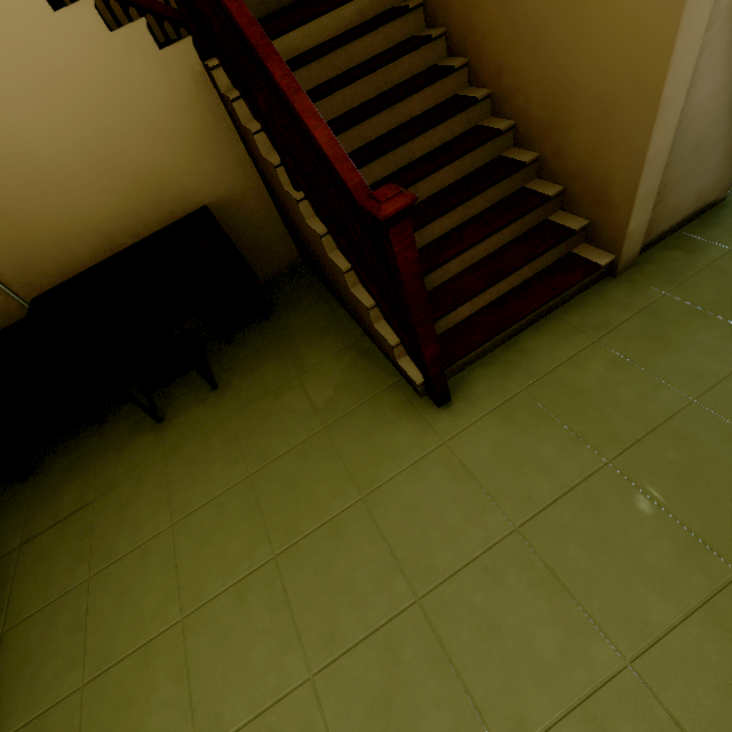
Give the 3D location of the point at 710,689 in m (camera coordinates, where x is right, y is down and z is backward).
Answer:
(1.05, 0.98, -1.11)

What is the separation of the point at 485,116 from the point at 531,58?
436 mm

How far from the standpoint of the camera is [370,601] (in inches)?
60.1

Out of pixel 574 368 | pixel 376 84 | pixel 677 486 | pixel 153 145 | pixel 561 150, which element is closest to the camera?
pixel 677 486

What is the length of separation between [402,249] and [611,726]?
1643mm

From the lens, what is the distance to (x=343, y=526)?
5.75ft

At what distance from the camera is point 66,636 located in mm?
1822

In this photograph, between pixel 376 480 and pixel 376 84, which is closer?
pixel 376 480

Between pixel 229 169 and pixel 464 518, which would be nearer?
pixel 464 518

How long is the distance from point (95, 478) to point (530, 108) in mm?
3546

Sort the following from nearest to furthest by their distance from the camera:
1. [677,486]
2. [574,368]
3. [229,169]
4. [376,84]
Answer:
[677,486], [574,368], [376,84], [229,169]

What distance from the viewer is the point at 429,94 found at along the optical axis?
2293 millimetres

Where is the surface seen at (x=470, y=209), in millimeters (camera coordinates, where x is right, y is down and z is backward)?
(633, -945, -2215)

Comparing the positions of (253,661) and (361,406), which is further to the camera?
(361,406)

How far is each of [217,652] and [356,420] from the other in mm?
1215

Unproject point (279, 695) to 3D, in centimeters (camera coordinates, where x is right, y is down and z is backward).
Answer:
(-33, 128, -142)

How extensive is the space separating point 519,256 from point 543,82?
877 mm

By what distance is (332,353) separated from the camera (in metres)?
2.53

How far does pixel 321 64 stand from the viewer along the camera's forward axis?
89.9 inches

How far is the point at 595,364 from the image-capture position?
1893mm

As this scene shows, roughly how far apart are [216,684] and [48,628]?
3.55 feet

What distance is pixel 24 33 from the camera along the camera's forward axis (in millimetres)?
1945

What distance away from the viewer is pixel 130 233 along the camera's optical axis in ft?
8.82
